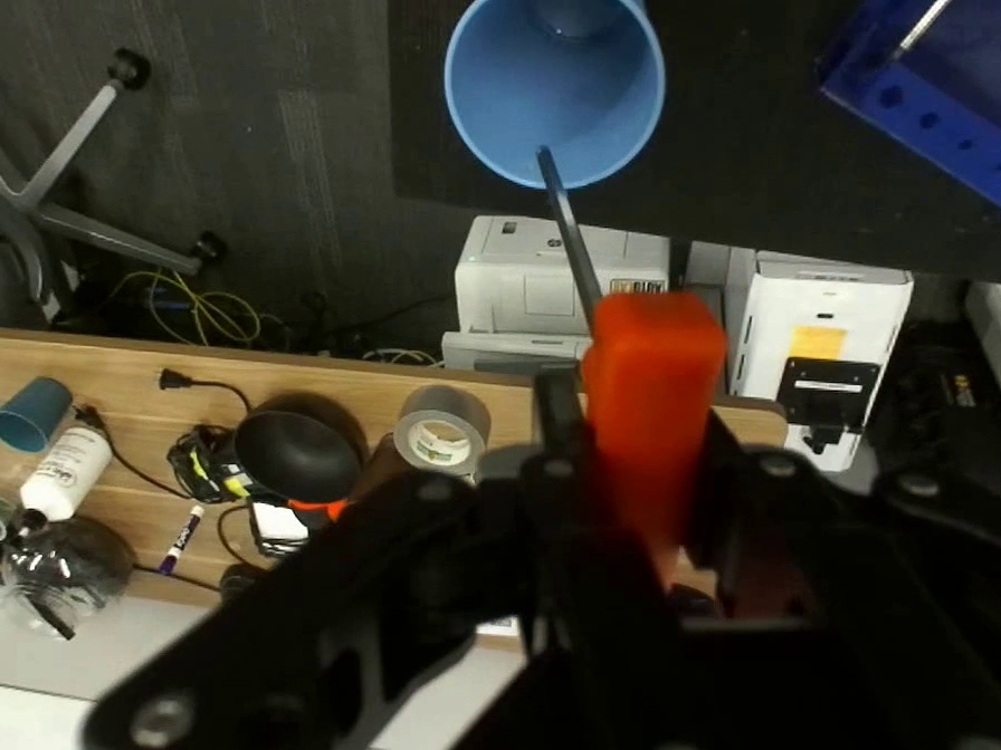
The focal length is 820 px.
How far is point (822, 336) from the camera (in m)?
1.231
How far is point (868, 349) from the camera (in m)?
1.229
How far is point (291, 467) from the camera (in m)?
1.021
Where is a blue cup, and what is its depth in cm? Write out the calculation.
Location: (27, 420)
Edges: (10, 445), (51, 379)
Apparent size = √((51 - 10)² + (445 - 379)²) = 78 px
Actual size ≈ 10.2 cm
Distance = focal length · actual size / apparent size = 820 · 10.2 / 78 = 107.2 cm
